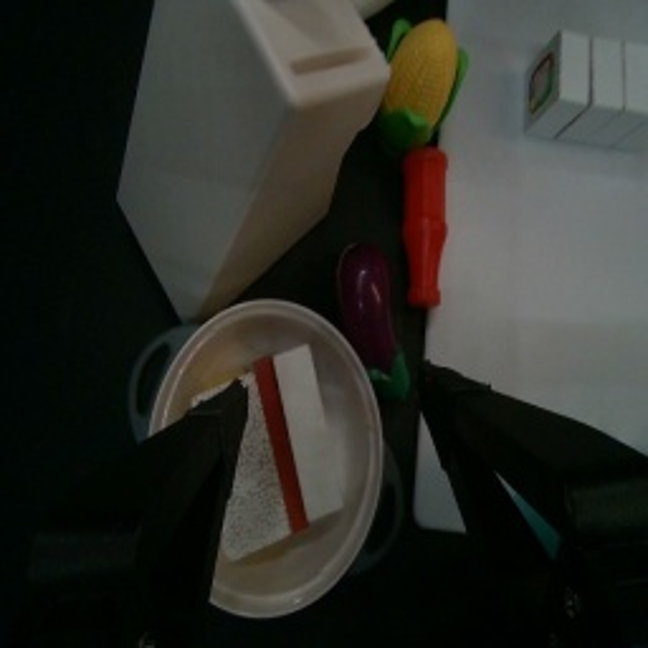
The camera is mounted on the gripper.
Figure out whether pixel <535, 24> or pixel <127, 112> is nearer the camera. pixel <127, 112>
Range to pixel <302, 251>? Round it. 25cm
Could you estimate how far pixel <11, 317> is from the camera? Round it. 23cm
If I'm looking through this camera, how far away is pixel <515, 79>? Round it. 28cm
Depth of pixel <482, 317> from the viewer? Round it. 26cm
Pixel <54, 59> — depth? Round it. 24cm
